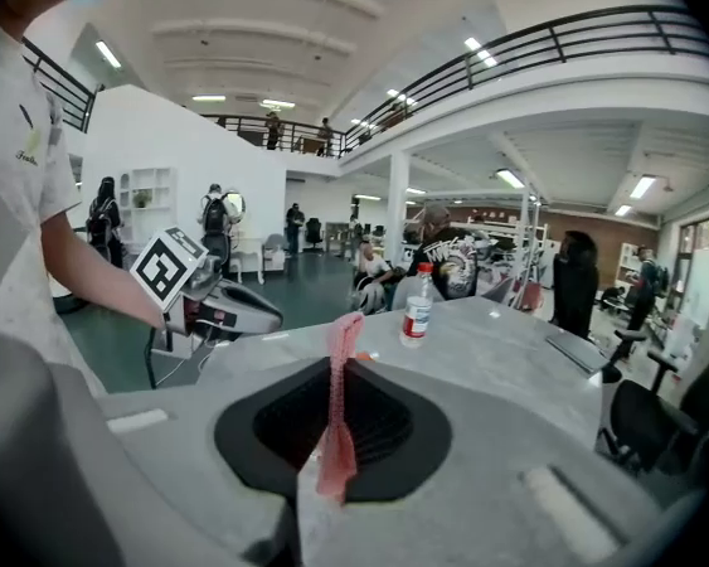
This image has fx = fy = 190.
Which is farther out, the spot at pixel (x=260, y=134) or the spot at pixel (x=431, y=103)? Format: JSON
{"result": "spot at pixel (x=260, y=134)"}

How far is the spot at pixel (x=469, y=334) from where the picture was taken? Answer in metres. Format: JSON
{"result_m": 0.57}

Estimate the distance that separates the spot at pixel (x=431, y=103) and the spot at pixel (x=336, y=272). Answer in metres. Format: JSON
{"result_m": 3.50}

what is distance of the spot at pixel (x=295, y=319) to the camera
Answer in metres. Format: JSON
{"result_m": 2.04}

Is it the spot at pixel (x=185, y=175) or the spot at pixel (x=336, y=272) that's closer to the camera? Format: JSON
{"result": "spot at pixel (x=185, y=175)"}

